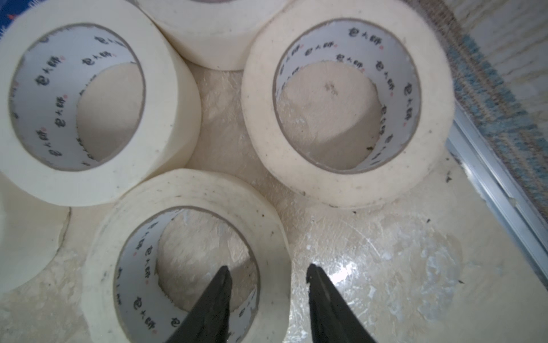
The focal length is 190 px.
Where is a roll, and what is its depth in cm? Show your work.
Location: (374, 35)
Edges: (242, 103), (453, 103)
Span in pixels = 453 - 242 = 211 px
Physical span ≈ 11.5 cm
Distance from the camera = focal length × physical span / span in pixels = 190 × 11.5 / 211 = 10.4 cm
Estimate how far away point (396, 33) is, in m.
0.106
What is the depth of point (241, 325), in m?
0.111
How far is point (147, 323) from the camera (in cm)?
11.5
